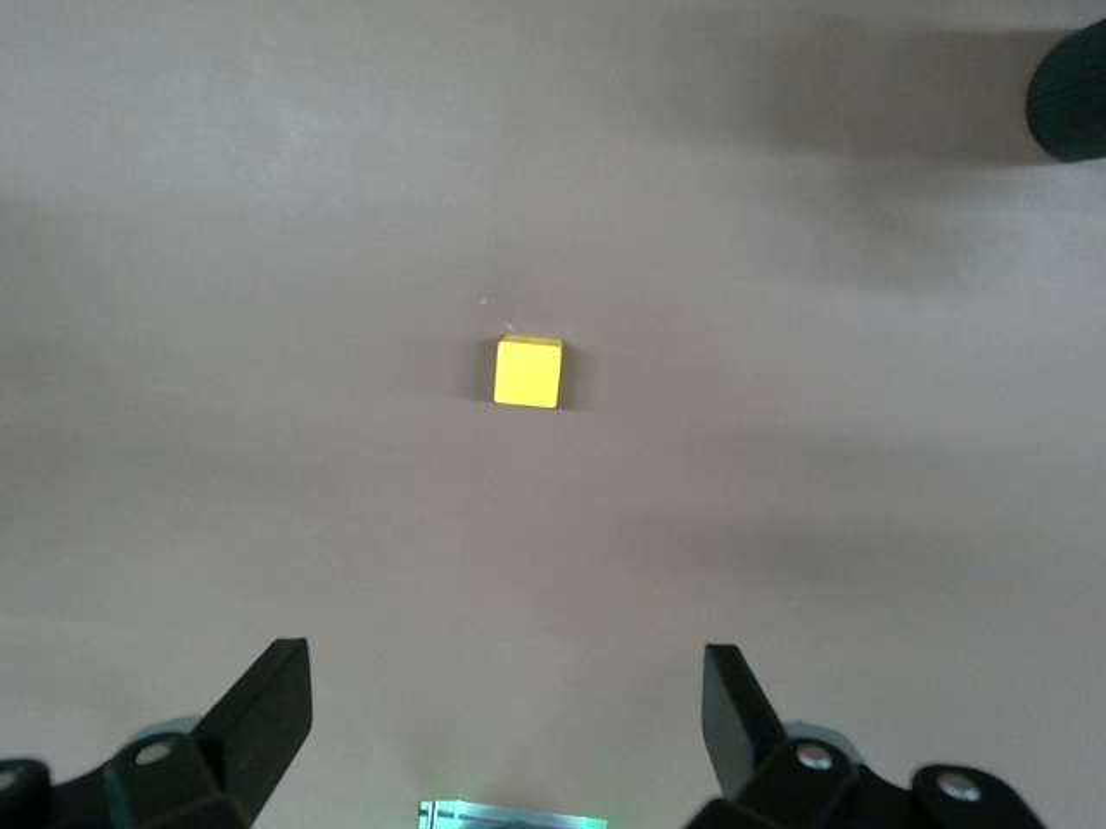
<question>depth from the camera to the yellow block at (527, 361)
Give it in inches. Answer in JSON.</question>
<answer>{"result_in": 20.6}</answer>
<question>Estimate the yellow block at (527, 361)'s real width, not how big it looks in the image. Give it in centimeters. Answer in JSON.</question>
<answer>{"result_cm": 4.9}</answer>
